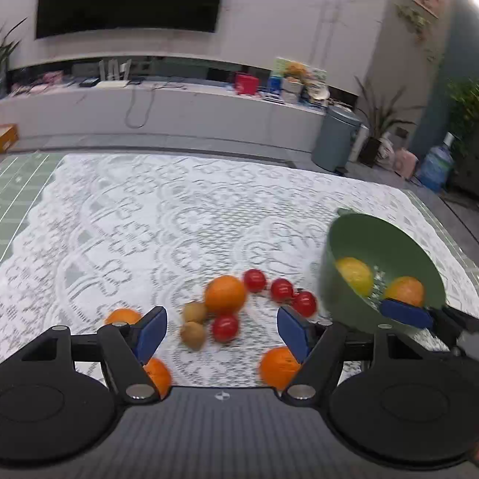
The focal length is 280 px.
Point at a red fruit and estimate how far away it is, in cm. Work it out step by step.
Pixel: (254, 278)
Edge pixels: (249, 270), (260, 291)
Apparent size = √((260 - 249)² + (291 - 270)²) = 24 px
Physical size ≈ 3.0 cm
Depth = focal length · physical size / apparent size = 280 · 3.0 / 24 = 35.0 cm
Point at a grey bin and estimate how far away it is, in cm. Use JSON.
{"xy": [340, 127], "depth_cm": 148.3}
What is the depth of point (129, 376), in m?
0.066
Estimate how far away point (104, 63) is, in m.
1.408
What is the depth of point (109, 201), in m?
0.429
